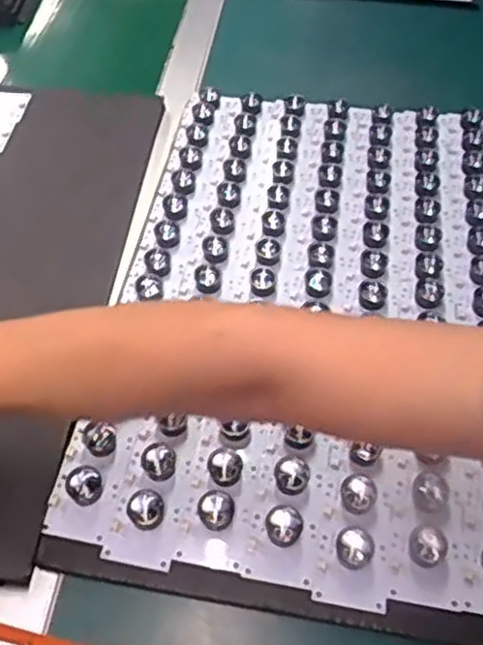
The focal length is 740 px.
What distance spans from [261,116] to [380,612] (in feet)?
1.543

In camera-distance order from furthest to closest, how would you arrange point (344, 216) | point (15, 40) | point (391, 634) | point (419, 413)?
point (15, 40) > point (344, 216) > point (391, 634) > point (419, 413)

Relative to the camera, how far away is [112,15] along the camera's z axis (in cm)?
88.0

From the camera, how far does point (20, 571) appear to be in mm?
470

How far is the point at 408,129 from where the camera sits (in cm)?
72.2

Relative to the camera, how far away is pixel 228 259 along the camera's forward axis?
24.17 inches

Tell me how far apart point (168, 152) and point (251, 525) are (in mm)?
374

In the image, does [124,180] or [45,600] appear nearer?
[45,600]

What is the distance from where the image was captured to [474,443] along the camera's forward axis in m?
0.351

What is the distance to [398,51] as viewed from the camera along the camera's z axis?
0.906 m

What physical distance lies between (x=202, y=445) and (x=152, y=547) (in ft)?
0.242

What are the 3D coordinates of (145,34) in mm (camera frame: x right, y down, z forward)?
(-117, -350, 866)

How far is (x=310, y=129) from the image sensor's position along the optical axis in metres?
0.718

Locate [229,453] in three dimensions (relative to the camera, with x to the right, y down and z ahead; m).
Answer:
(-0.008, 0.085, 0.494)

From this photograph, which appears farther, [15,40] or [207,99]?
[15,40]

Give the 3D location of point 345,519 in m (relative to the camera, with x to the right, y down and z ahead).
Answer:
(0.066, 0.125, 0.487)

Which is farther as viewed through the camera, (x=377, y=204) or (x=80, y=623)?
(x=377, y=204)

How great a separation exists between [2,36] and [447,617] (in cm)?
77.7

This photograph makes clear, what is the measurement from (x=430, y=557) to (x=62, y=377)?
252 millimetres

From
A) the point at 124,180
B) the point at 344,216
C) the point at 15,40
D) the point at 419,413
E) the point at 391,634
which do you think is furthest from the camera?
the point at 15,40

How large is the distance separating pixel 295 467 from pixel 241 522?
49mm

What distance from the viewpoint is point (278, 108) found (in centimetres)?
72.8

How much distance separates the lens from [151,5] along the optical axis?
85.9 centimetres
